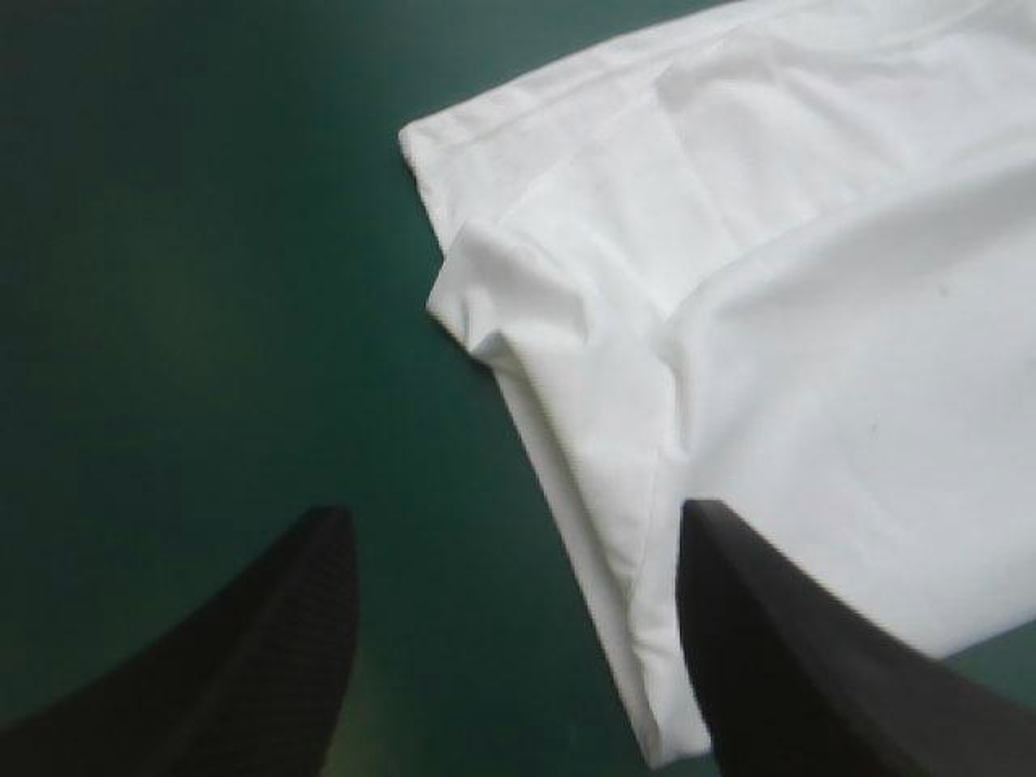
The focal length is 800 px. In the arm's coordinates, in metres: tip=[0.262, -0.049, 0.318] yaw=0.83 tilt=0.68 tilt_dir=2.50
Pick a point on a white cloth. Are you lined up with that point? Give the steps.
White cloth: pixel (735, 233)
Spot straight below the gripper: (561, 592)
Gap right in the image ≈ 0.092 m
Gap up in the image ≈ 0.166 m
Image right, in the arm's axes = (cos(yaw), sin(yaw)) = (cos(0.83), sin(0.83)) = (0.675, 0.738)
Image up, in the arm's axes = (-sin(yaw), cos(yaw)) = (-0.738, 0.675)
Move = gap right × image right + gap up × image up = 0.092 × (0.675, 0.738) + 0.166 × (-0.738, 0.675) = (-0.060, 0.180) m
New position = tip + move = (0.262, -0.049) + (-0.060, 0.180) = (0.202, 0.131) m
Distance to move = √((-0.060)² + 0.180²) = 0.190 m
Lined up (within 0.02 m)? 0.190 ≥ 0.02, so no
